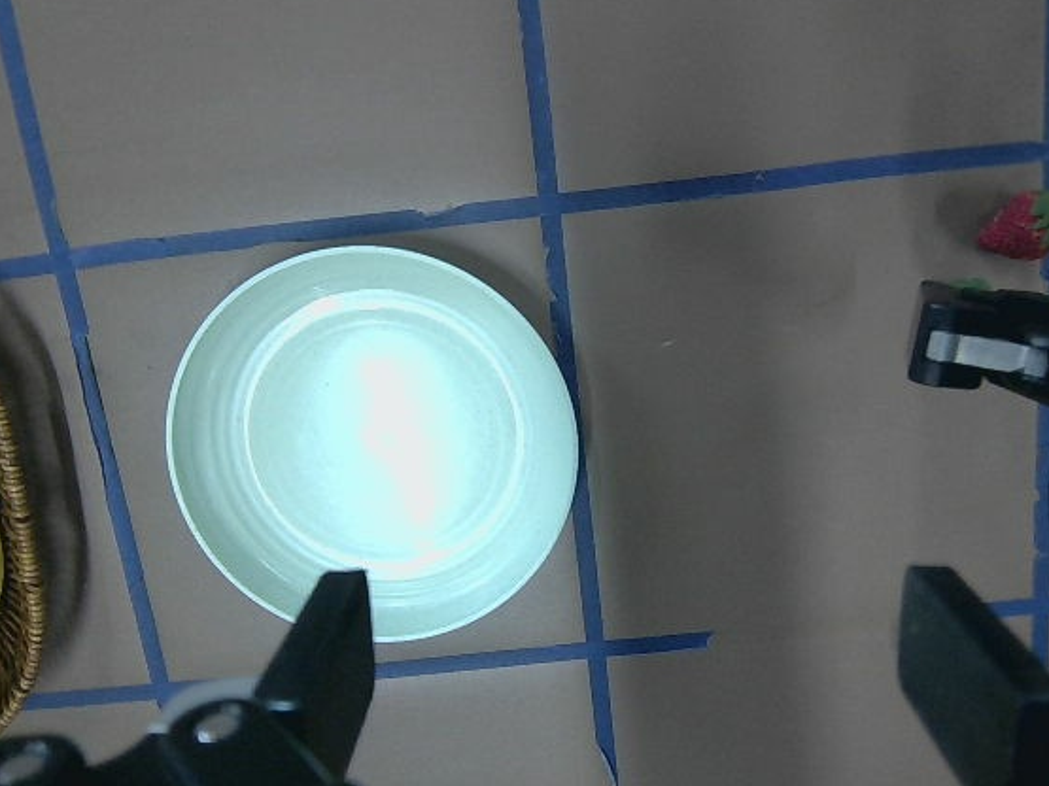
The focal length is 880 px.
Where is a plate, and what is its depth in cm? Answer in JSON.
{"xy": [369, 416], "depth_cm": 44.0}
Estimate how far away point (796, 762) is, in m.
0.493
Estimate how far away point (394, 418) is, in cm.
44.0
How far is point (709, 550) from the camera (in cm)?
46.3
